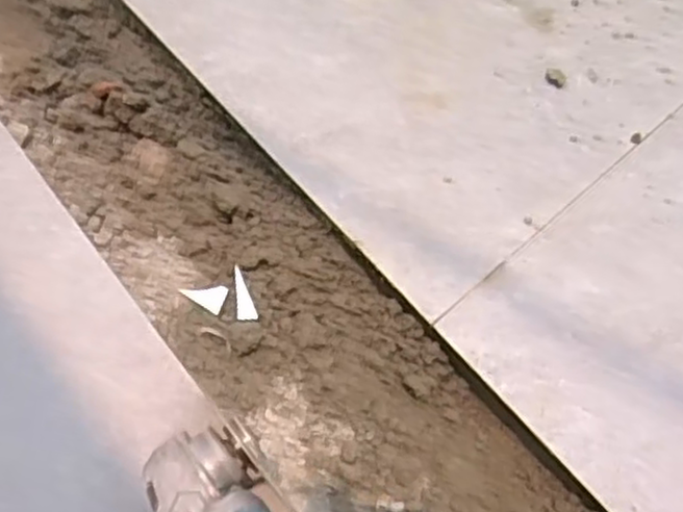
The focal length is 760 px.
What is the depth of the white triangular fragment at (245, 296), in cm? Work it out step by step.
Opposite edges: (238, 265), (242, 320)
Real span: about 4.7 cm
Span in the image = sqrt((242 - 238)^2 + (320 - 265)^2) = 55 px
Depth = focal length * real span / span in the image = 760 * 4.7 / 55 = 64.9 cm
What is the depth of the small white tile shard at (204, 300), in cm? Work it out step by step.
Opposite edges: (179, 289), (219, 314)
Real span: about 4.1 cm
Span in the image = sqrt((219 - 179)^2 + (314 - 289)^2) = 47 px
Depth = focal length * real span / span in the image = 760 * 4.1 / 47 = 66.3 cm
